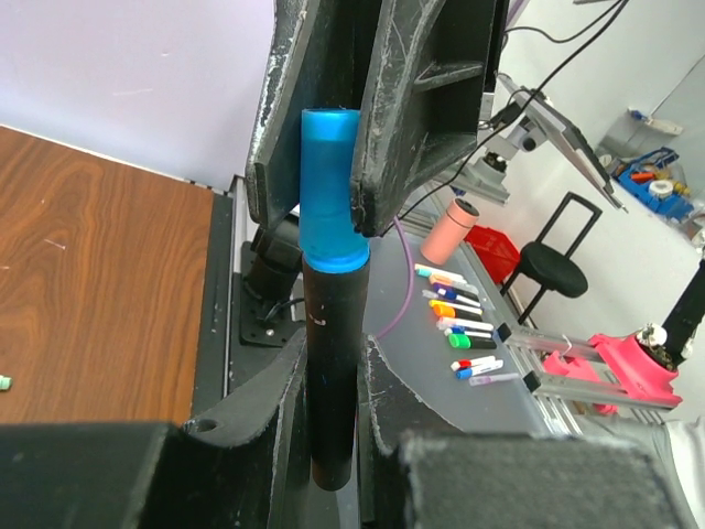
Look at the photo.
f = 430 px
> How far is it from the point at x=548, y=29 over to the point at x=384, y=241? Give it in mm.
I get 2019 millimeters.
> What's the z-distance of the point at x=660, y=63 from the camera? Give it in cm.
The camera is 245.6 centimeters from the point at x=660, y=63.
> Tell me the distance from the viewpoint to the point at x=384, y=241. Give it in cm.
Depth: 89.1 centimeters.
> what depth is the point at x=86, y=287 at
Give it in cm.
Depth: 48.4 centimeters.
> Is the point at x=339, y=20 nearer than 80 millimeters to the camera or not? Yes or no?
no
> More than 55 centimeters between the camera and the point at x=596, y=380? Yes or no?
yes
